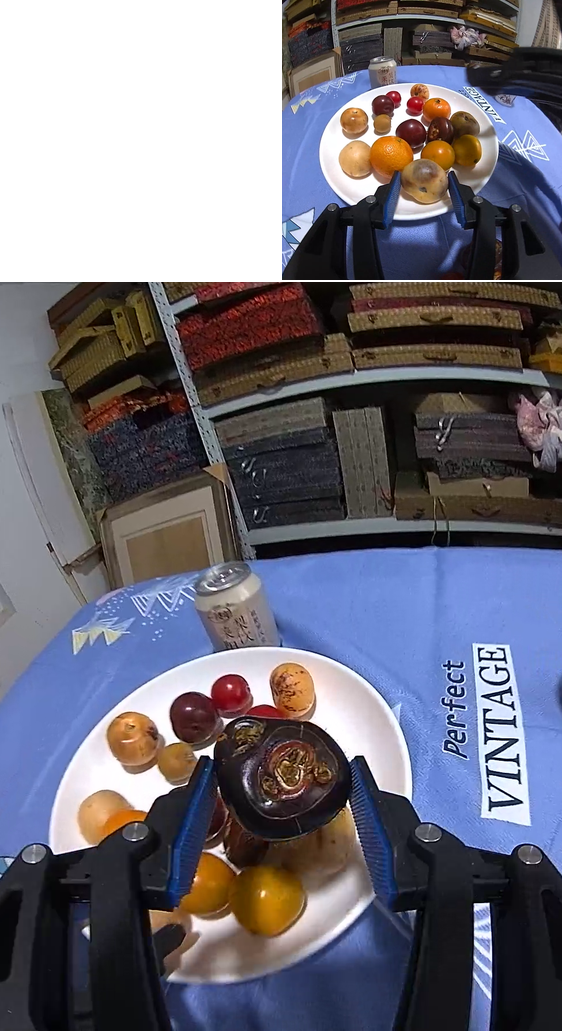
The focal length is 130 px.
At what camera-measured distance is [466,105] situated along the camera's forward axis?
226 millimetres

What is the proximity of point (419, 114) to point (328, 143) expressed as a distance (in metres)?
0.159

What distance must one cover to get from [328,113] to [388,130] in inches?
6.97

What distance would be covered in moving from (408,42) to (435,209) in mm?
1380

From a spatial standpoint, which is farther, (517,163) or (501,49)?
(501,49)

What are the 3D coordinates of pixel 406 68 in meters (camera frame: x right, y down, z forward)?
(-0.054, -0.251, 0.414)

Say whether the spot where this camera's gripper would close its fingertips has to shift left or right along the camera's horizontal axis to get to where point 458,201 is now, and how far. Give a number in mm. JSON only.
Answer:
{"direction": "right", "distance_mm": 23}

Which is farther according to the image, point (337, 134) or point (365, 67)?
point (365, 67)

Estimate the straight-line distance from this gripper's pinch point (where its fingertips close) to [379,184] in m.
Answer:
0.054

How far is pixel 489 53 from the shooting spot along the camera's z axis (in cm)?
96.7

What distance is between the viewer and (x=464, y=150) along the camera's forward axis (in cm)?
14.1

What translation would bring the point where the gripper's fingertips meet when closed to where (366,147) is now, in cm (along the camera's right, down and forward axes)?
(-6.4, -2.7, 1.3)

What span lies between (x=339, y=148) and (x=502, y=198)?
236 mm

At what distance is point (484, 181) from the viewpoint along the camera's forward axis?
117 millimetres

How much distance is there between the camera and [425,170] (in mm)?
106

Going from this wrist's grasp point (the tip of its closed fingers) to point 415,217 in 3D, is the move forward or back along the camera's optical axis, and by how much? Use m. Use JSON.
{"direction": "back", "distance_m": 0.037}

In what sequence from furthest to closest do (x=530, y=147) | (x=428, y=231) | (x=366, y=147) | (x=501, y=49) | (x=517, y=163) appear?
(x=501, y=49) > (x=530, y=147) > (x=517, y=163) > (x=366, y=147) > (x=428, y=231)

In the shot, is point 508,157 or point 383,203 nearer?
point 383,203

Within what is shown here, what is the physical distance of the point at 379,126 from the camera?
186 mm

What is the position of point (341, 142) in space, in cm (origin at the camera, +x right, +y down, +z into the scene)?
(-12.3, 0.3, 17.4)

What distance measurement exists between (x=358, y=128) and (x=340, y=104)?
15.6cm

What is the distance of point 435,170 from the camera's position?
4.28 inches

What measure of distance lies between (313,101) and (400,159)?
1.208ft

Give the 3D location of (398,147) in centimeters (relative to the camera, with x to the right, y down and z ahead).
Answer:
(-2.3, 0.8, 13.0)

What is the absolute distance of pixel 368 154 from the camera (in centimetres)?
14.0

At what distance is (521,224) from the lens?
1.79 inches

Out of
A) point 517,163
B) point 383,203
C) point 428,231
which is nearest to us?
point 383,203
